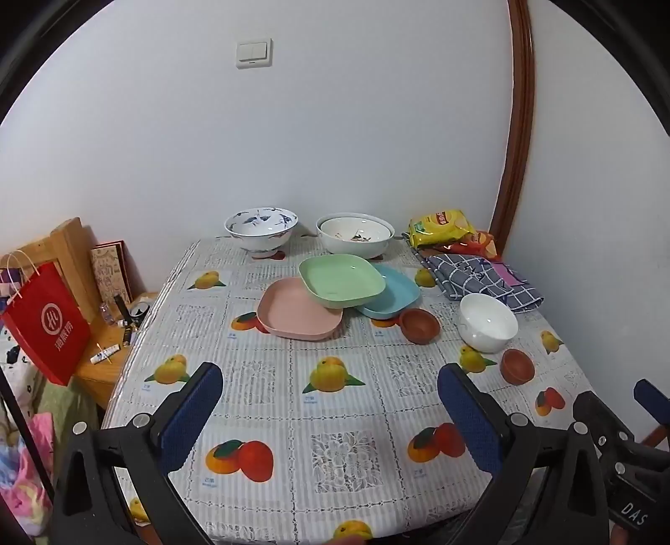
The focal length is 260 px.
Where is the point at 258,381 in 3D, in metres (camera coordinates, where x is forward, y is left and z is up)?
(0.337, 0.101, -0.126)

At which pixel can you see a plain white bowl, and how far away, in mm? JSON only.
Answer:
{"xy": [488, 321], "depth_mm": 423}

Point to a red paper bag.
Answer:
(48, 323)

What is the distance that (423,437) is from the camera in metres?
0.276

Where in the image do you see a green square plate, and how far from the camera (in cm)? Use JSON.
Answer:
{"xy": [341, 280], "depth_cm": 48.3}

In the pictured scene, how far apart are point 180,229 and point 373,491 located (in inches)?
30.46

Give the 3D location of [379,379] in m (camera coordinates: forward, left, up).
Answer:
(0.352, -0.069, -0.127)

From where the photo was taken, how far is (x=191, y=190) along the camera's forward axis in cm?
60.1

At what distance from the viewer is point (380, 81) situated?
1.617 ft

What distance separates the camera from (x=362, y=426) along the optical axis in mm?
291

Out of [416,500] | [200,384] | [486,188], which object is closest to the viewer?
[200,384]

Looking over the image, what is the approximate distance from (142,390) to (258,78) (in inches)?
27.62

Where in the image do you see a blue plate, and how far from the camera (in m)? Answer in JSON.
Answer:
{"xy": [394, 296], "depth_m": 0.500}

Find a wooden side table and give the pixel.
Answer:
(104, 378)

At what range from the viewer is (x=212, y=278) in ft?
1.718

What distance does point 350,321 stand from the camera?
444 mm

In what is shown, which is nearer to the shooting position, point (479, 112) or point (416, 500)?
point (416, 500)

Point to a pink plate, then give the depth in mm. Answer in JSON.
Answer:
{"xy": [293, 317], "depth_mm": 439}

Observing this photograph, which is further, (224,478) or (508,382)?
(508,382)

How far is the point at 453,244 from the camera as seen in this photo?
0.645m

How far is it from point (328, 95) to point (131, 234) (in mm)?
713

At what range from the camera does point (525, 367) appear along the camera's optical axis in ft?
1.106

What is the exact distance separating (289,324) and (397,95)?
0.627m
